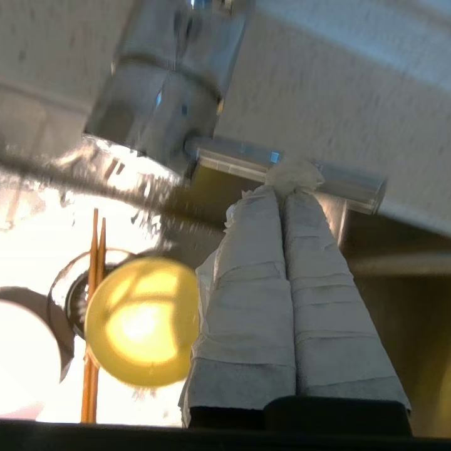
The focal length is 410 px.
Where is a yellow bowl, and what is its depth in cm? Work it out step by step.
Location: (143, 321)
Endpoints: (141, 258), (141, 386)
Span in the image = 386 - 258 = 128 px
Actual span: about 12.9 cm
Depth = focal length * actual span / span in the image = 410 * 12.9 / 128 = 41.3 cm
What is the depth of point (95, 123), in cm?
15.3
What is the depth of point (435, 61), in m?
0.256
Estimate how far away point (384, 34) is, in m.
0.243
